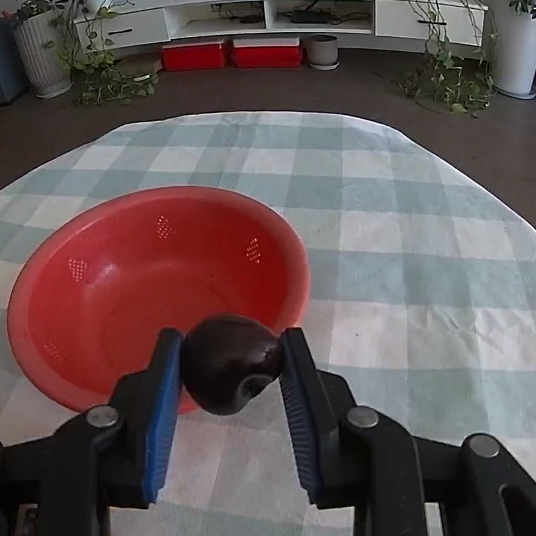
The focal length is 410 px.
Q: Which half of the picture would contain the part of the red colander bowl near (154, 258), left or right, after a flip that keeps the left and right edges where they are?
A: left
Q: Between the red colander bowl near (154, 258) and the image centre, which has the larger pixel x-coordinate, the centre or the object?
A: the centre
